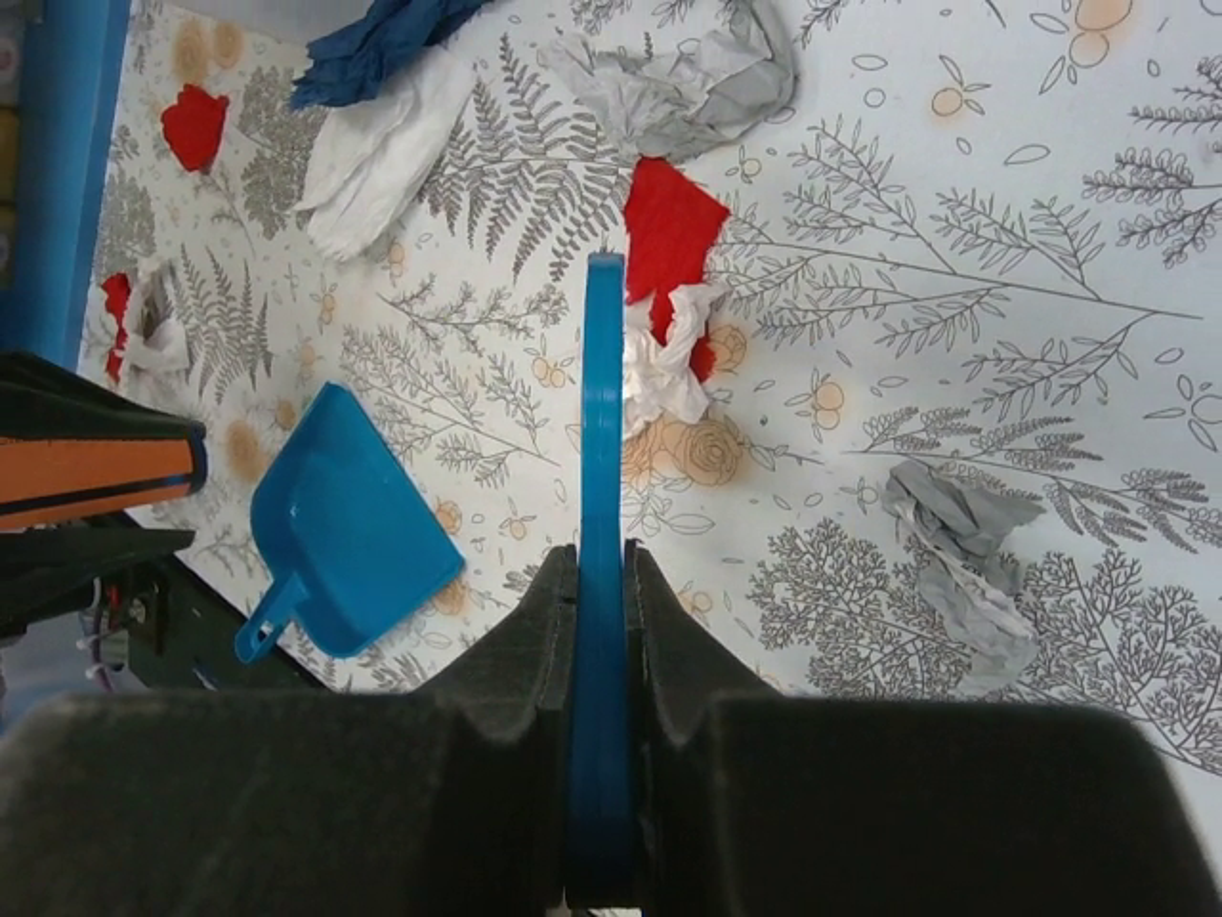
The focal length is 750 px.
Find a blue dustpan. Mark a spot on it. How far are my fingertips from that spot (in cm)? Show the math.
Where the fingertips would meet: at (604, 563), depth ≈ 14.9 cm
Blue dustpan: at (350, 539), depth ≈ 42.0 cm
Forward = object depth - fingertip depth = 42.0 - 14.9 = 27.1 cm
Right of the fingertips ≈ -14.5 cm
Down from the fingertips ≈ 2.2 cm
Straight-line distance = sqrt(forward^2 + right^2 + down^2) = sqrt(27.1^2 + (-14.5)^2 + 2.2^2) = 30.8 cm
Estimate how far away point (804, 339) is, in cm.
26.3
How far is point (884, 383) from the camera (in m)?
0.250
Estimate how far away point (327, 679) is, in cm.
46.2
